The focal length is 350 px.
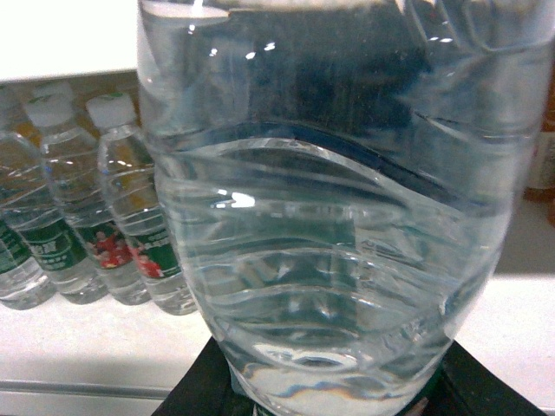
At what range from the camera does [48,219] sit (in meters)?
0.329

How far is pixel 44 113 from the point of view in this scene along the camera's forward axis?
273mm

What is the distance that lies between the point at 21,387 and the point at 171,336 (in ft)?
0.468

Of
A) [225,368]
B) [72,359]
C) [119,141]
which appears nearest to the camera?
[225,368]

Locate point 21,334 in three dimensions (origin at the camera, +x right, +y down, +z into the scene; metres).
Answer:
(-0.284, 0.132, 0.374)

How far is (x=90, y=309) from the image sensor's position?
396 millimetres

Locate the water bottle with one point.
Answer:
(330, 260)

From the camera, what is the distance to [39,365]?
1.136 feet

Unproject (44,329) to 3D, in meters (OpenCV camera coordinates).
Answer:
(-0.261, 0.128, 0.377)

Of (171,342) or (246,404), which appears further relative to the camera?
(171,342)

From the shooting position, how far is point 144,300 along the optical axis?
38.5cm

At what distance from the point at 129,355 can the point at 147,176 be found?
188mm

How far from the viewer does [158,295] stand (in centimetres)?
34.2

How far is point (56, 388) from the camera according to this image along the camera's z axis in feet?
1.080

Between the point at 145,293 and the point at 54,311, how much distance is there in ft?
0.377

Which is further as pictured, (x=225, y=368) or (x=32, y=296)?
(x=32, y=296)

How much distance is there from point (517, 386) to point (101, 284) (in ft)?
1.378

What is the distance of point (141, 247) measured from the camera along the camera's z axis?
0.308 metres
